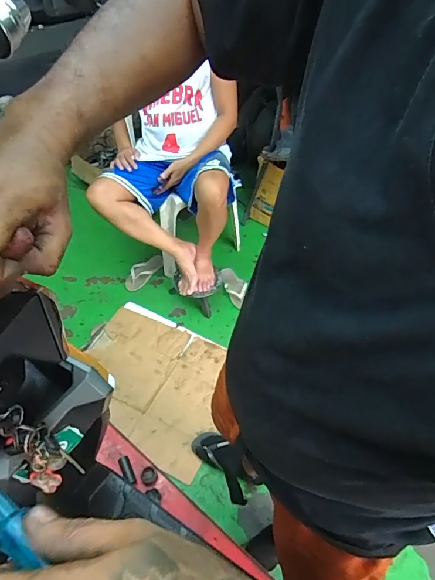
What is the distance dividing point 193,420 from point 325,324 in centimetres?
118.6

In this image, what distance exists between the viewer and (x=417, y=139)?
197 mm

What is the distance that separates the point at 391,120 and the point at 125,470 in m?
1.150

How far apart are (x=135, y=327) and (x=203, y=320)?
290 millimetres

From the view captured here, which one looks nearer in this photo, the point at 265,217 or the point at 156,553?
the point at 156,553

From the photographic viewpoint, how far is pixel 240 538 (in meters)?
1.136

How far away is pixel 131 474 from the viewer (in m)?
1.102

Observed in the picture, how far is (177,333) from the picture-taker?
162.4cm

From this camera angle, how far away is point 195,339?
1.593m

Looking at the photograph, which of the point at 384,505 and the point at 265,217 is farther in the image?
the point at 265,217

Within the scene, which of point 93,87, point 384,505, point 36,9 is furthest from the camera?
point 36,9

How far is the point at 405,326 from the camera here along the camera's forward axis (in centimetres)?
23.1

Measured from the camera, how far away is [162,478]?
44.35 inches

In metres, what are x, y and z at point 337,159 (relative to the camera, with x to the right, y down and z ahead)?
(0.076, -0.083, 0.242)

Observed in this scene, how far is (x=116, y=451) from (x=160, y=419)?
0.705 feet

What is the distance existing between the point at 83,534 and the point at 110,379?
30.0 cm

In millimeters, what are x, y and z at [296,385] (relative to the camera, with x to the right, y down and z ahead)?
(64, 78, 311)

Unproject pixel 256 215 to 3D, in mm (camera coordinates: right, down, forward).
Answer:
(208, -399, 2035)

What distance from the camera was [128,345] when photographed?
155.4 centimetres

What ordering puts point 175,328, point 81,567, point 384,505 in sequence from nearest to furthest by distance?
point 81,567, point 384,505, point 175,328

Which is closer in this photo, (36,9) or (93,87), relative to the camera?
(93,87)

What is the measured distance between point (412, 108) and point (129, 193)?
1.384 metres

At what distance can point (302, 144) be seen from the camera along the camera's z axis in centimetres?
26.2
